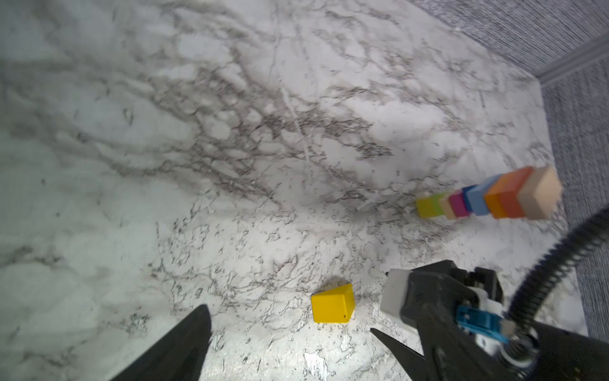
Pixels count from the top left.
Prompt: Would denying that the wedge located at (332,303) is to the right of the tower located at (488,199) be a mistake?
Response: no

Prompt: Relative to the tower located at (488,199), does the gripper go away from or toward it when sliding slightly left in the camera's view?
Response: away from

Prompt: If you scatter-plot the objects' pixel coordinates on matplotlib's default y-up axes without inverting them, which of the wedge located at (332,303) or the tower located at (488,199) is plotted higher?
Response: the wedge

